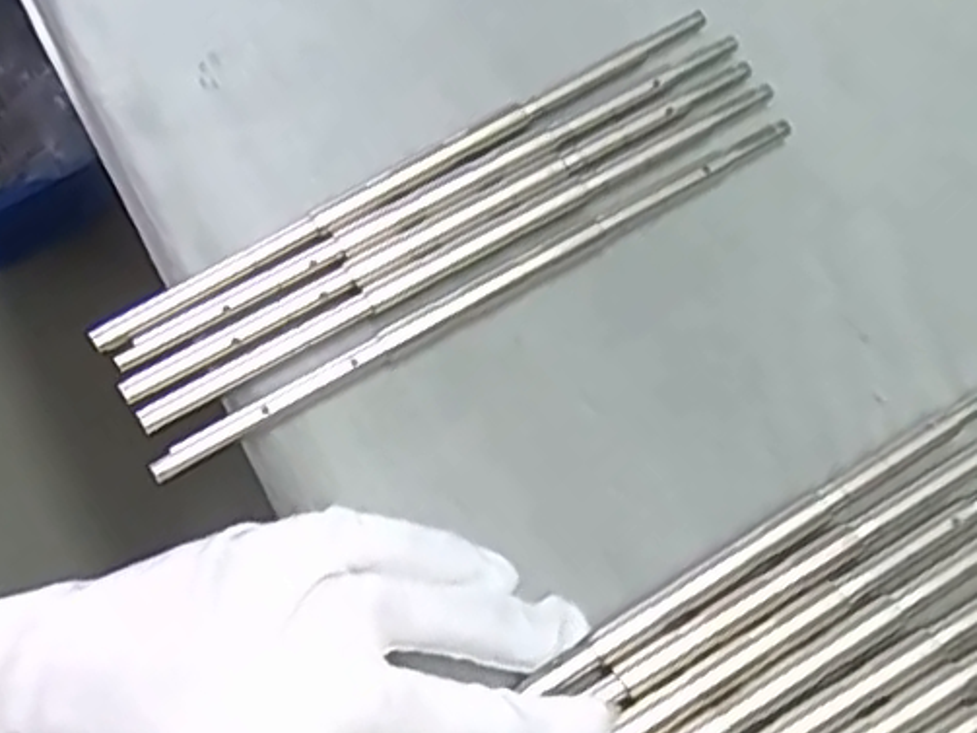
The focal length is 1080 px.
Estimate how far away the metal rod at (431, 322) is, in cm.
31.0
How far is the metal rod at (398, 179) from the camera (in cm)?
32.1
